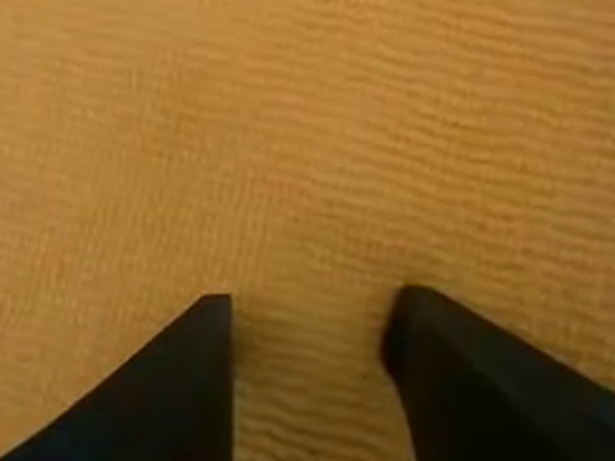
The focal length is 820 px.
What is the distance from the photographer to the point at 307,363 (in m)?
0.106

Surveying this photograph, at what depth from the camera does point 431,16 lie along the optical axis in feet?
0.344

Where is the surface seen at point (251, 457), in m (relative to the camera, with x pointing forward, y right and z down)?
(0.107, -0.007, 0.029)

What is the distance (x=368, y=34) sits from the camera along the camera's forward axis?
10.6cm

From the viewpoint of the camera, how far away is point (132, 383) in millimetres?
76

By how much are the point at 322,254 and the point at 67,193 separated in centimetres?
3.7

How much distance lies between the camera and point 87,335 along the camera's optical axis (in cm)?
11.2

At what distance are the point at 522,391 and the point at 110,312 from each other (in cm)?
5.8

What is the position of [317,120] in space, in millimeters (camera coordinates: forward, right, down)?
(107, 1, -14)

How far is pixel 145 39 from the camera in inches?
4.43

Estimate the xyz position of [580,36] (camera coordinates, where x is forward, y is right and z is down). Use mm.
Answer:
(101, 33, -24)

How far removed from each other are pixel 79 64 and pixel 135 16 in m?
0.011

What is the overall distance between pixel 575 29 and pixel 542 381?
4.6 cm

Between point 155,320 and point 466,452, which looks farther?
point 155,320

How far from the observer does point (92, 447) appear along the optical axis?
64 mm

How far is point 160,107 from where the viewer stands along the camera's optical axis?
0.112 m

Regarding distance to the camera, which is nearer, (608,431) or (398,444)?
(608,431)

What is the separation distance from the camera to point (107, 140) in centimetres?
11.3

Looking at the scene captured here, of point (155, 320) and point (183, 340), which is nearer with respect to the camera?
point (183, 340)
